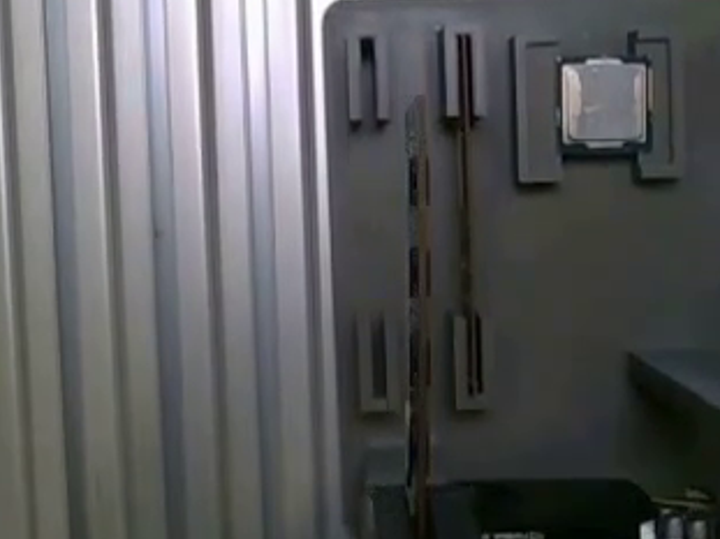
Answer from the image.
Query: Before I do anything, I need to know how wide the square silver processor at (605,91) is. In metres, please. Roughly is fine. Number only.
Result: 0.03
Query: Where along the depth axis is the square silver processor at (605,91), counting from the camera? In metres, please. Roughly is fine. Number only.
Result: 0.34
